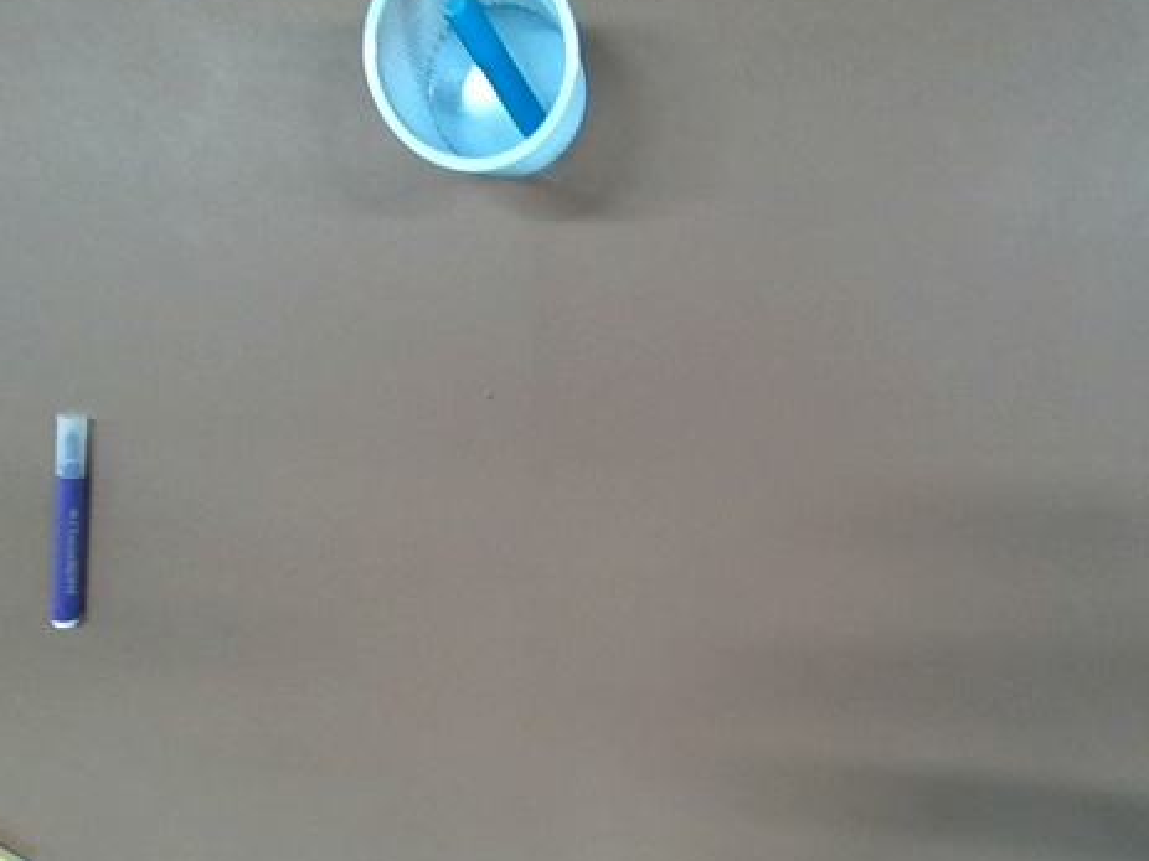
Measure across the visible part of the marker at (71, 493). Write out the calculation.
Physical span ~ 12.9 cm
Endpoints: (68, 626), (73, 415)
Span in the image = sqrt((73 - 68)**2 + (626 - 415)**2) = 211 px
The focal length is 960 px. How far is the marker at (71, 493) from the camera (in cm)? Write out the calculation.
Distance from the camera = focal length * physical span / span in the image = 960 * 12.9 / 211 = 58.7 cm
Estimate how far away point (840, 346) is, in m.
0.517
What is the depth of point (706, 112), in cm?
48.6
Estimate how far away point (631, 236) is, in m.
0.506
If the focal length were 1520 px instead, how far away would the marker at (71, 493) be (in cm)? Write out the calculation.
Distance from the camera = focal length * physical span / span in the image = 1520 * 12.9 / 211 = 92.9 cm
